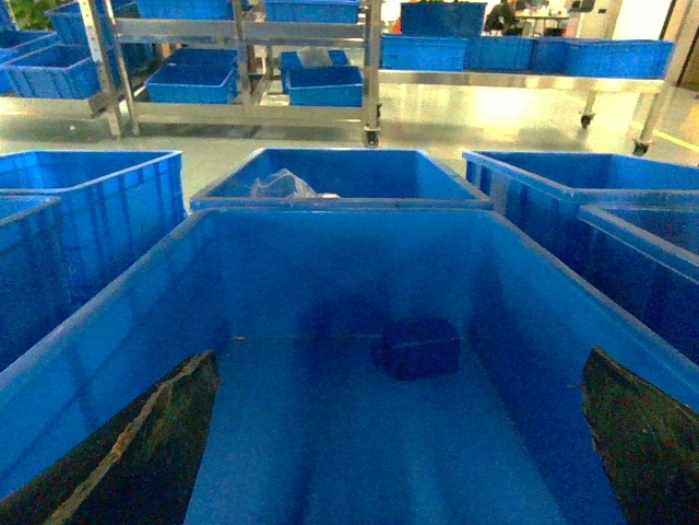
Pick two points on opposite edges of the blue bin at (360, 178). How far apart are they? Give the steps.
Physical size: about 34.3 cm
Edge pixels: (218, 179), (463, 178)
Size in pixels = sqrt((463 - 218)^2 + (179 - 178)^2) = 245 px
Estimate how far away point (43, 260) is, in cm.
47.3
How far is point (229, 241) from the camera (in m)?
0.48
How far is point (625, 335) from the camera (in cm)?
24.5
